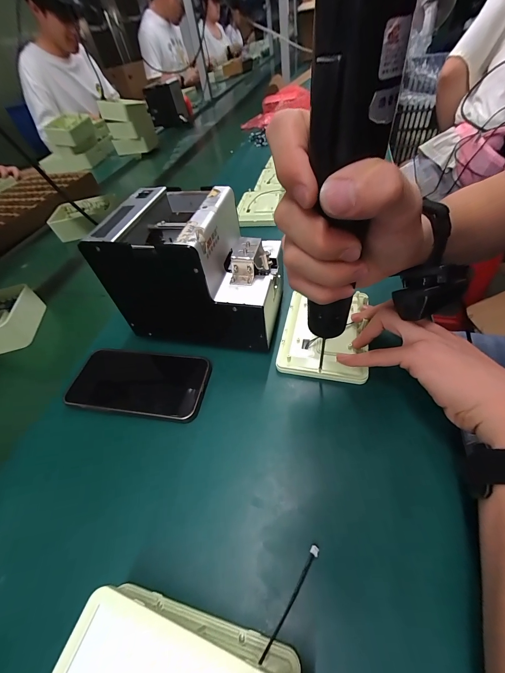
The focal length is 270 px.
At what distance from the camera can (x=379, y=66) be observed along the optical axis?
10.6cm

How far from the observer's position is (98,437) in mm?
289

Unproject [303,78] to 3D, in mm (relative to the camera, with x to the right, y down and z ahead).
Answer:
(218, -1102, 1147)

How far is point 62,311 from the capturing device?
0.486 m

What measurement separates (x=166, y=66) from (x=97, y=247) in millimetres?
2489

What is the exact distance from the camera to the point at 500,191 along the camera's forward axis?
0.301 meters

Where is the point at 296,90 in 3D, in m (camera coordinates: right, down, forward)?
(0.168, -0.931, 1.018)

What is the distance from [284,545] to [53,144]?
4.220 feet

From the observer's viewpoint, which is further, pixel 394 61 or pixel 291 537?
pixel 291 537

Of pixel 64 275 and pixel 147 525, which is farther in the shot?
pixel 64 275

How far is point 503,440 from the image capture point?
0.579ft

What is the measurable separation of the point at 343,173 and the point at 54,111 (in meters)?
1.636

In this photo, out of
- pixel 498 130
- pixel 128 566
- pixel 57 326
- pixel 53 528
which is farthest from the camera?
pixel 498 130

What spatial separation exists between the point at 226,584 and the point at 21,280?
66.5 cm

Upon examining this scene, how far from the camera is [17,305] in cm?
41.5

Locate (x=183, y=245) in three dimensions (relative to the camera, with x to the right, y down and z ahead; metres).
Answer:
(-0.061, -0.079, 0.236)

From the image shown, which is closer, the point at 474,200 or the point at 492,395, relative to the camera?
the point at 492,395

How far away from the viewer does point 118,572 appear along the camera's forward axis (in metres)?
0.206

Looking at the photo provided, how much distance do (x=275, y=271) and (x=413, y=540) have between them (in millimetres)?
279

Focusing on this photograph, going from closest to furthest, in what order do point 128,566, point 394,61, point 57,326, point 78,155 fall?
1. point 394,61
2. point 128,566
3. point 57,326
4. point 78,155

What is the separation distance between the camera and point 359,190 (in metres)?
0.128

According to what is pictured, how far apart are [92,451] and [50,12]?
5.414 feet

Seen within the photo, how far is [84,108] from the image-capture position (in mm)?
1323
